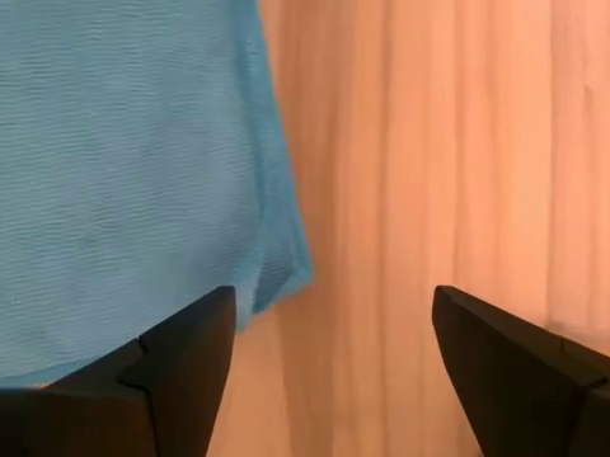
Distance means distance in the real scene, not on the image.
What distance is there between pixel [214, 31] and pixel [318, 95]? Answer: ~5.2 centimeters
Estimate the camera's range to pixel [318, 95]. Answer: ~18.6 centimeters
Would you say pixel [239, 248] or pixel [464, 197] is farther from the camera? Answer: pixel [464, 197]
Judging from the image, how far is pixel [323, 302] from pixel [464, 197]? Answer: ~8.9 centimeters
